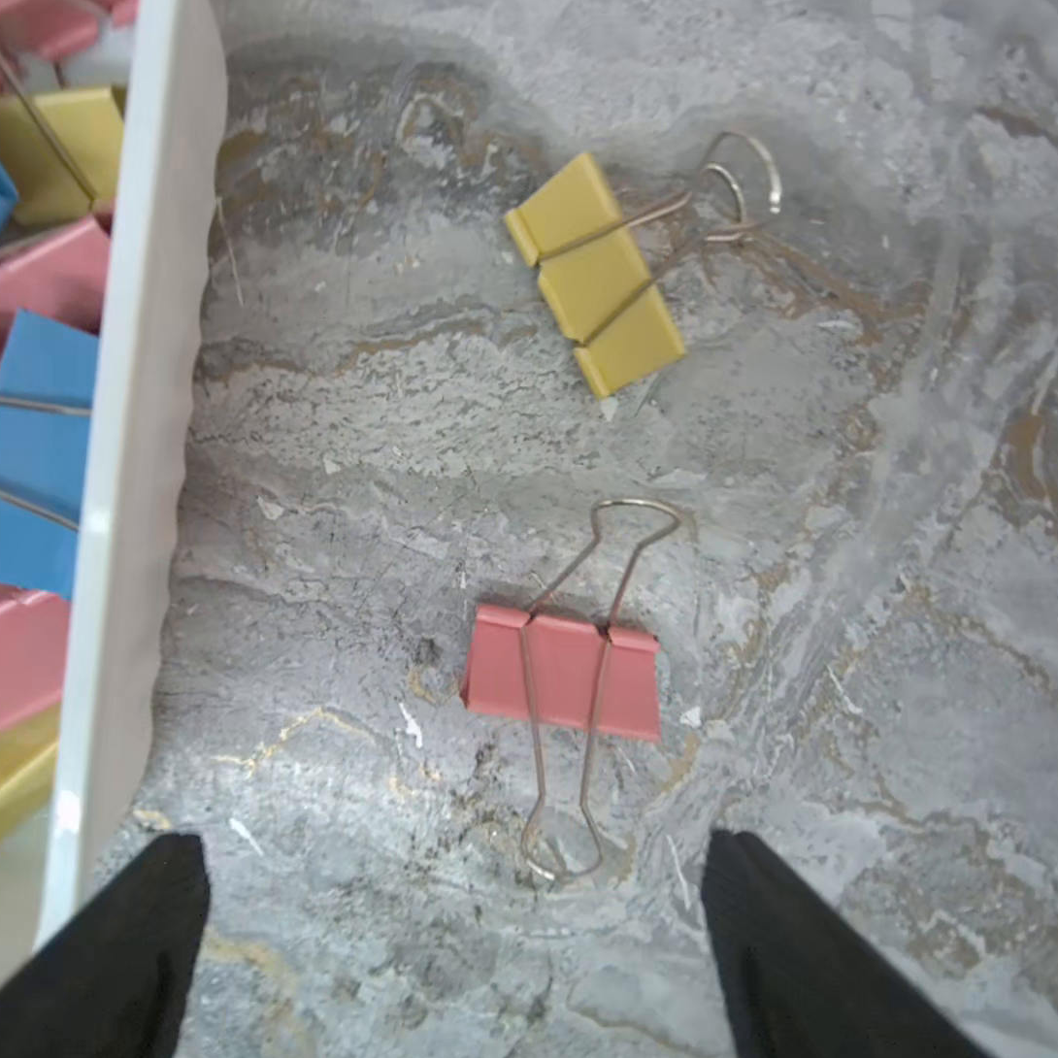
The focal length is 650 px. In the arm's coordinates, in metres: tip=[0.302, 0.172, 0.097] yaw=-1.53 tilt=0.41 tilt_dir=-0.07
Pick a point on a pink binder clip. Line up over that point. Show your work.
Pink binder clip: at (552, 670)
Spot straight below the gripper: (450, 669)
Error right in the picture: about 0.026 m
Error up in the picture: about 0.003 m
Picture right, in the arm's axes = (cos(yaw), sin(yaw)) = (cos(-1.53), sin(-1.53)) = (0.041, -0.999)
Picture up, in the arm's axes = (-sin(yaw), cos(yaw)) = (0.999, 0.041)
Move = error right * picture right + error up * picture up = 0.026 * (0.041, -0.999) + 0.003 * (0.999, 0.041) = (0.004, -0.026) m
New position = tip + move = (0.302, 0.172) + (0.004, -0.026) = (0.306, 0.146) m
Length of the move = sqrt(0.004^2 + (-0.026)^2) = 0.026 m
Lined up already (within 0.02 m)? 0.026 >= 0.02, so no
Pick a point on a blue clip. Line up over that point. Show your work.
Blue clip: at (3, 545)
Spot straight below the gripper: (450, 669)
Error right in the picture: about -0.091 m
Error up in the picture: about 0.039 m
Picture right, in the arm's axes = (cos(yaw), sin(yaw)) = (cos(-1.53), sin(-1.53)) = (0.041, -0.999)
Picture up, in the arm's axes = (-sin(yaw), cos(yaw)) = (0.999, 0.041)
Move = error right * picture right + error up * picture up = -0.091 * (0.041, -0.999) + 0.039 * (0.999, 0.041) = (0.035, 0.093) m
New position = tip + move = (0.302, 0.172) + (0.035, 0.093) = (0.337, 0.265) m
Length of the move = sqrt(0.035^2 + 0.093^2) = 0.099 m
Lined up already (within 0.02 m)? 0.099 >= 0.02, so no
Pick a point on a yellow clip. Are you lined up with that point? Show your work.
Yellow clip: at (81, 112)
Spot straight below the gripper: (450, 669)
Error right in the picture: about -0.083 m
Error up in the picture: about 0.125 m
Picture right, in the arm's axes = (cos(yaw), sin(yaw)) = (cos(-1.53), sin(-1.53)) = (0.041, -0.999)
Picture up, in the arm's axes = (-sin(yaw), cos(yaw)) = (0.999, 0.041)
Move = error right * picture right + error up * picture up = -0.083 * (0.041, -0.999) + 0.125 * (0.999, 0.041) = (0.121, 0.088) m
New position = tip + move = (0.302, 0.172) + (0.121, 0.088) = (0.423, 0.260) m
Length of the move = sqrt(0.121^2 + 0.088^2) = 0.150 m
Lined up (within 0.02 m)? 0.150 >= 0.02, so no
